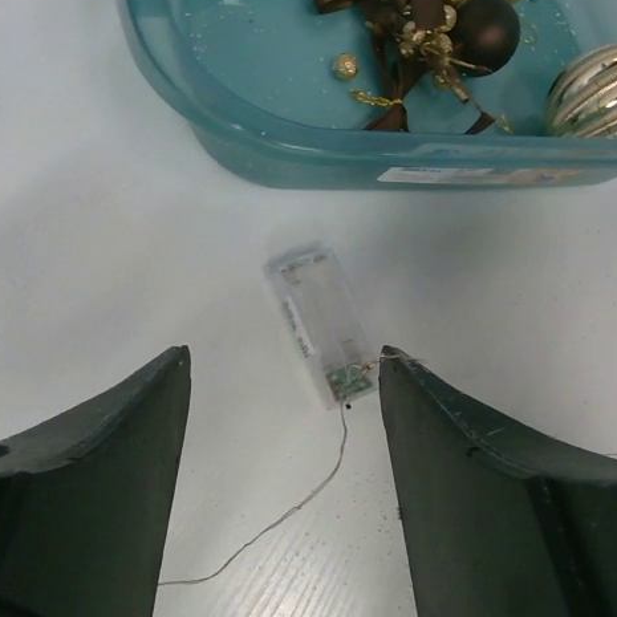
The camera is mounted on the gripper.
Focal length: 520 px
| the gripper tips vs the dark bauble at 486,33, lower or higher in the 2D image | Lower |
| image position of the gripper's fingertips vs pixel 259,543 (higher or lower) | Higher |
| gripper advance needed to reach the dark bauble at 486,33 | 241 millimetres |
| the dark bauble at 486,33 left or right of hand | Right |
